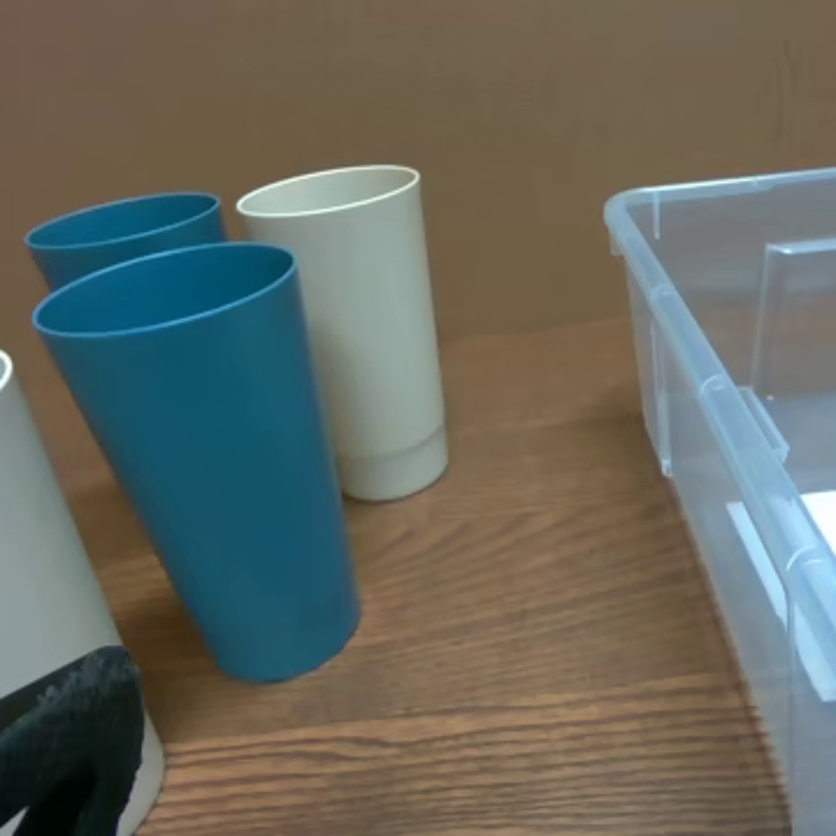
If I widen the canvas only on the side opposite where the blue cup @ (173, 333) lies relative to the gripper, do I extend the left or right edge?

right

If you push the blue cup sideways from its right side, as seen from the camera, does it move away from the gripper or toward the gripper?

away from the gripper

